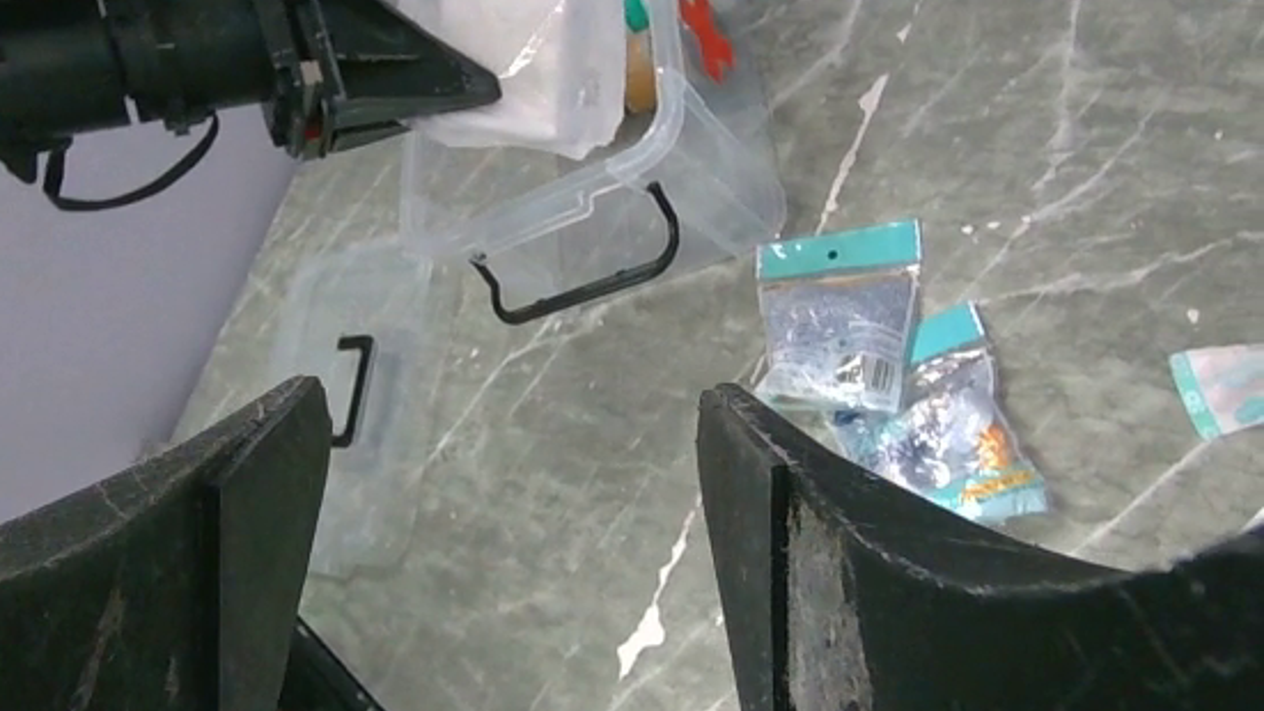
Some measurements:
**Question:** What's the packet @ (838, 294)'s width (centimeters)? Format: JSON
**Answer:** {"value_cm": 6.8}

**Question:** Where along the depth axis is the packet @ (838, 294), counting from the camera (centimeters)? Format: JSON
**Answer:** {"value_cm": 41.8}

